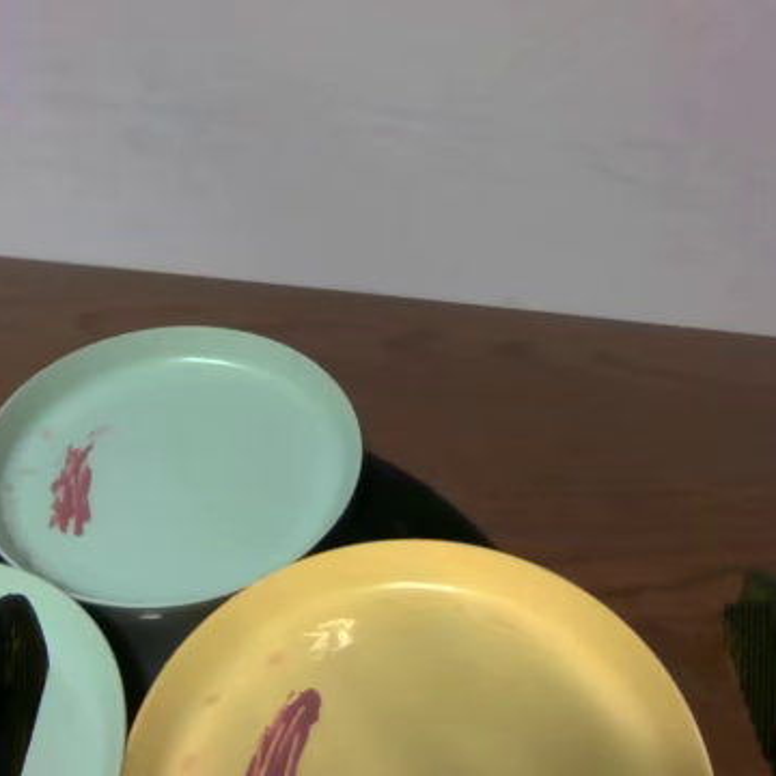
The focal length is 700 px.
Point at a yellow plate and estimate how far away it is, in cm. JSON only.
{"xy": [412, 658], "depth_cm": 27.3}
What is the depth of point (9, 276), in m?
0.583
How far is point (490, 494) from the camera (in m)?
0.391
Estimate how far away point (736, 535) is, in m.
0.379
